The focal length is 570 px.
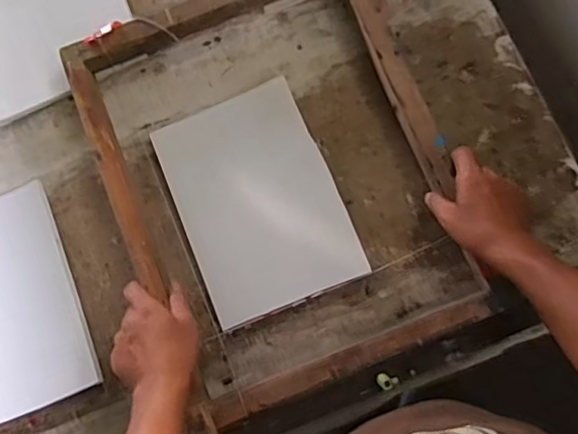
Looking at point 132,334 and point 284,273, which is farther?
point 284,273

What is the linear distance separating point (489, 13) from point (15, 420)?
790 mm

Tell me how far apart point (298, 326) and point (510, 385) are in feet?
0.914

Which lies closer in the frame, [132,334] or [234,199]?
[132,334]

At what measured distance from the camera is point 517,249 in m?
0.580

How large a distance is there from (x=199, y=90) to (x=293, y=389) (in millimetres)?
394

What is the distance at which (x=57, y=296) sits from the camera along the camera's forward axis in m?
0.699

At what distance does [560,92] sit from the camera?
119.9cm

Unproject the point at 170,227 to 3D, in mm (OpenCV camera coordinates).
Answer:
(-149, 13, 713)

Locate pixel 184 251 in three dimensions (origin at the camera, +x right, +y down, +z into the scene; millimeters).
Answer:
(-130, 42, 705)

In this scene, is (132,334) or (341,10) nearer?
(132,334)

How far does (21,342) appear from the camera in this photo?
2.293 ft

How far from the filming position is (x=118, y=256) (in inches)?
28.32

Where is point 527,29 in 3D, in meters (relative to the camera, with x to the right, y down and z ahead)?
(0.501, -0.396, 1.186)

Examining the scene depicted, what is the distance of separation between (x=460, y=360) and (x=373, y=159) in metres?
0.260

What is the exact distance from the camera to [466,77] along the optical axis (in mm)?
735

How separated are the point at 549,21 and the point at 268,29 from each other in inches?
25.95

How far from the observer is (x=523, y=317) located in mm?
629

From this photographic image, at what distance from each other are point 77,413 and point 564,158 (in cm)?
67.2

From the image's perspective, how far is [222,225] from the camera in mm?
705

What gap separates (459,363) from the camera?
2.152 ft
